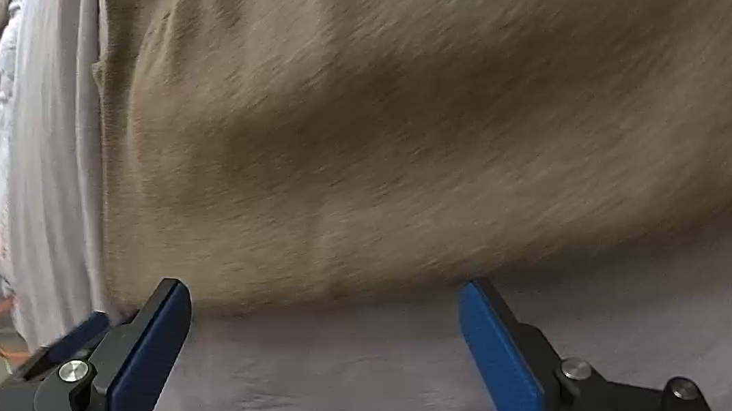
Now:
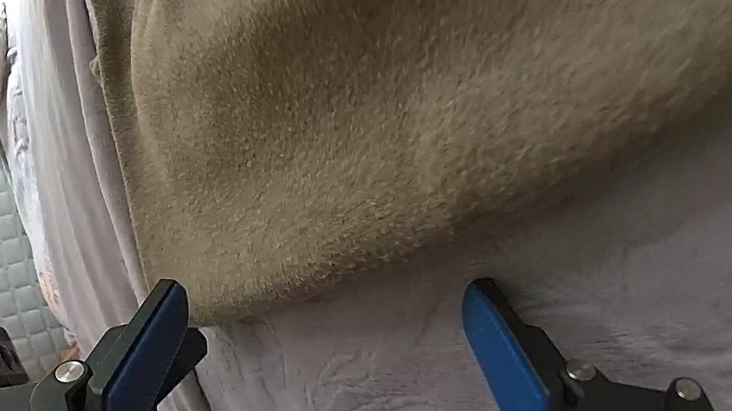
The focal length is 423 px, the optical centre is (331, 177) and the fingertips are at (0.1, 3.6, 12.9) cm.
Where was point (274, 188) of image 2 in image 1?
[223, 231]
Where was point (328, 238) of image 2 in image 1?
[252, 279]
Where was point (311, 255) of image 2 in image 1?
[238, 287]
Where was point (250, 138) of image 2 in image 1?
[213, 191]
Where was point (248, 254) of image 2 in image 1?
[195, 273]
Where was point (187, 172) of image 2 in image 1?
[159, 195]
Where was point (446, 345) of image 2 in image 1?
[320, 368]
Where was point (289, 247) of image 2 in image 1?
[225, 277]
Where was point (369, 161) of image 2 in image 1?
[286, 237]
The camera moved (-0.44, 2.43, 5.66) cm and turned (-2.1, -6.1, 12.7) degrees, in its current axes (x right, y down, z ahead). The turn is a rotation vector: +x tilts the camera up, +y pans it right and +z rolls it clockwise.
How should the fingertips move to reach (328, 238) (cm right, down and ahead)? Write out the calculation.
Match in image 1: (252, 279)
Lens distortion: too large to triangulate
Depth by eye ≈ 13.1 cm
Right of the camera = (x - centre x) · depth / focal length = (328 - 331) · 13.1 / 423 = -0.1 cm
Down from the camera = (y - centre y) · depth / focal length = (238 - 177) · 13.1 / 423 = 1.9 cm
Offset = (right, down, depth) - fingertips = (-0.1, 1.9, 13.1) - (0.1, 3.6, 12.9) = (-0.2, -1.7, 0.2) cm
Between the fingers? maybe
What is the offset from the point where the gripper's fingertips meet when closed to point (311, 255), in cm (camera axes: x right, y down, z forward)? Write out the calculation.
Match in image 1: (238, 287)
Lens distortion: too large to triangulate
Depth by eye ≈ 13.8 cm
Right of the camera = (x - centre x) · depth / focal length = (311 - 331) · 13.8 / 423 = -0.7 cm
Down from the camera = (y - centre y) · depth / focal length = (255 - 177) · 13.8 / 423 = 2.5 cm
Offset = (right, down, depth) - fingertips = (-0.7, 2.5, 13.8) - (0.1, 3.6, 12.9) = (-0.8, -1.1, 0.9) cm
Between the fingers? maybe
